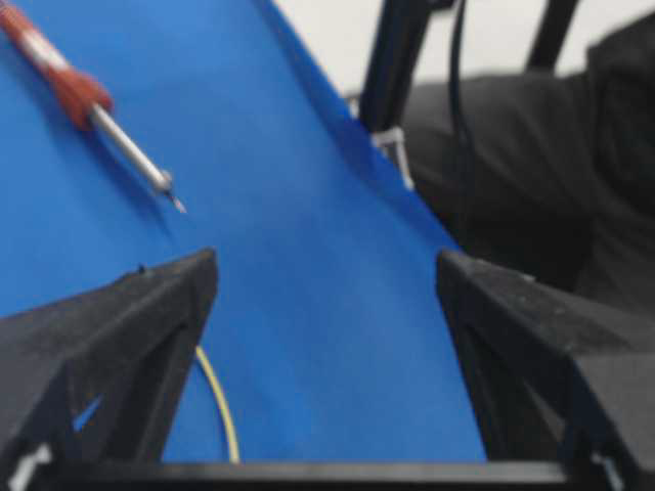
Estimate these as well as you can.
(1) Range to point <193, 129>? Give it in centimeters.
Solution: 38.3 cm, roughly.
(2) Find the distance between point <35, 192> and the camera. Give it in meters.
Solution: Its depth is about 0.337 m.
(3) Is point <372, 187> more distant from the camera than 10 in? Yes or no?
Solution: yes
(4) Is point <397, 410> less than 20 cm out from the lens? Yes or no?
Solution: no
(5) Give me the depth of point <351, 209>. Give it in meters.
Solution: Around 0.369 m.
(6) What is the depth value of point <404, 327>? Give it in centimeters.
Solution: 32.8 cm, roughly.
